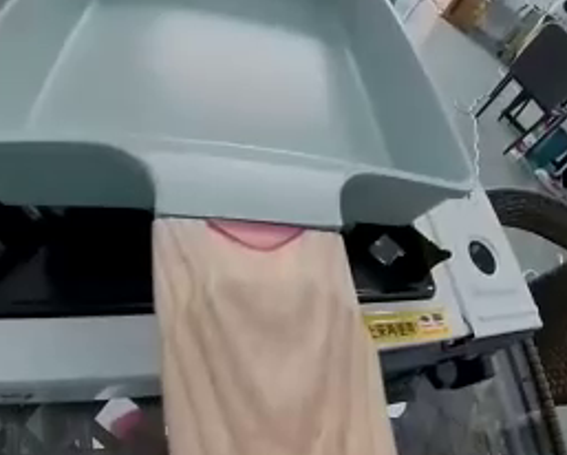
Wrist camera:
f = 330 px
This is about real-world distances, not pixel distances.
need distance the point at (510,303) to the point at (548,91)
Answer: Looks like 2.08 m.
Distance, the point at (444,246) to the point at (440,3)?
Answer: About 4.61 m, straight-line.
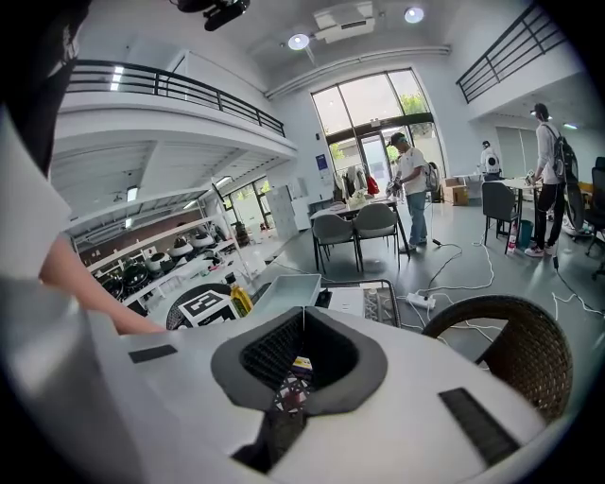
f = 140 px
need distance the point at (209,250) to the point at (289,230)
Answer: Looks like 3.37 m.
Distance, the point at (418,127) to the point at (255,256)?
Answer: About 6.07 m, straight-line.
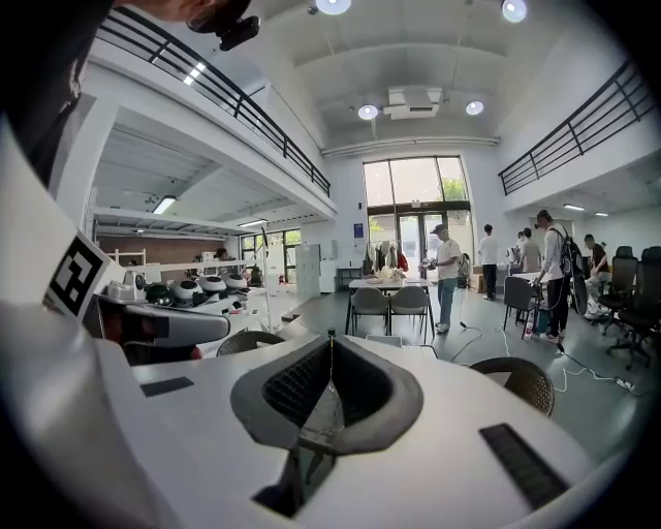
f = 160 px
need distance the point at (433,279) to the point at (239,285)
Answer: Looks like 5.15 m.
Distance, the point at (413,181) to the point at (312,199)?
Answer: About 3.51 m, straight-line.
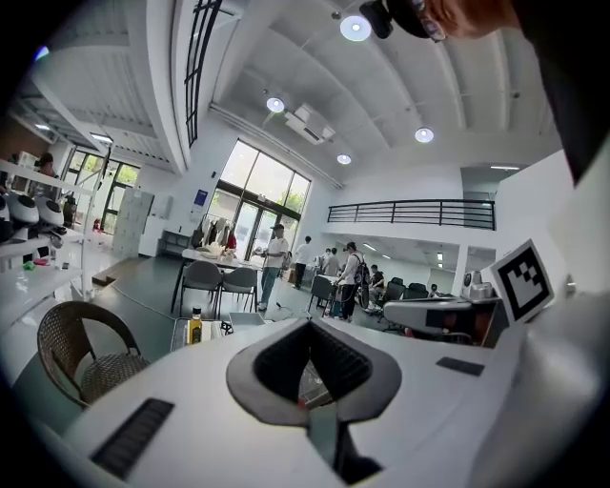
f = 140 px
need distance the point at (258,304) to the point at (188,236)
Answer: Looks like 3.07 m.
Distance, the point at (219,319) to the point at (210,139)?
Answer: About 5.17 m, straight-line.
